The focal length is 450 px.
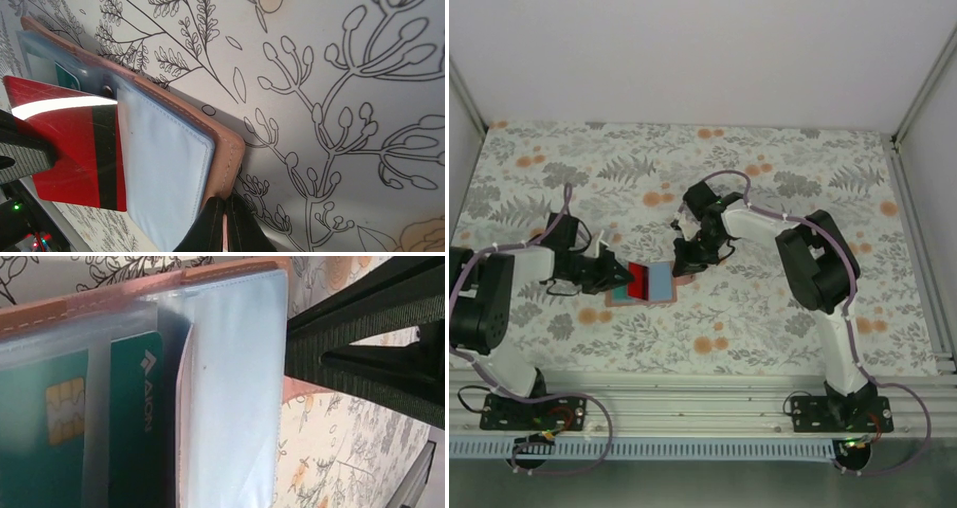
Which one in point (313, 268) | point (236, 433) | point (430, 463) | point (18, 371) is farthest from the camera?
point (430, 463)

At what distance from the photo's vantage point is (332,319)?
6.30 inches

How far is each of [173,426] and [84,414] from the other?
3.0cm

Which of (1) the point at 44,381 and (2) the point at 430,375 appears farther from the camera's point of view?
(2) the point at 430,375

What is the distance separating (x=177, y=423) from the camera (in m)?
0.110

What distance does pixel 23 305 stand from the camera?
3.14 inches

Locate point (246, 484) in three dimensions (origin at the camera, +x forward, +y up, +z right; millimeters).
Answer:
(159, -36, 8)

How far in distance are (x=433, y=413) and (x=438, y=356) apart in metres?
0.023

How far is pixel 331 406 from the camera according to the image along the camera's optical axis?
259mm

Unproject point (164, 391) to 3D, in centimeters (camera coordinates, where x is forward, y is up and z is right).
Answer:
(10.6, -0.2, -1.4)

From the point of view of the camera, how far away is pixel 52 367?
2.97 inches

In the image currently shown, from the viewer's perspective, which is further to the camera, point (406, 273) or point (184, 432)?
point (406, 273)

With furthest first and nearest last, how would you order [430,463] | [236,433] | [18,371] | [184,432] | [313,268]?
[430,463], [313,268], [236,433], [184,432], [18,371]

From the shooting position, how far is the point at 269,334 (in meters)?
0.152

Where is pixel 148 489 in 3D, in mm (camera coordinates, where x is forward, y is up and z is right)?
(108, -26, -18)

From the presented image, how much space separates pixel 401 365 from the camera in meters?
0.179

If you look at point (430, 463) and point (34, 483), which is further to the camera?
point (430, 463)

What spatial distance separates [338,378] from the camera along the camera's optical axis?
170 mm

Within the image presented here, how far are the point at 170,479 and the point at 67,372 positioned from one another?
0.045 metres

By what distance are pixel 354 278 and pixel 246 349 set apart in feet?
0.421

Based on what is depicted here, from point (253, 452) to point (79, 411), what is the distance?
3.37 inches

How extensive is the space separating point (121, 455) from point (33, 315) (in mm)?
36

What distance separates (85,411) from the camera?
0.085 m
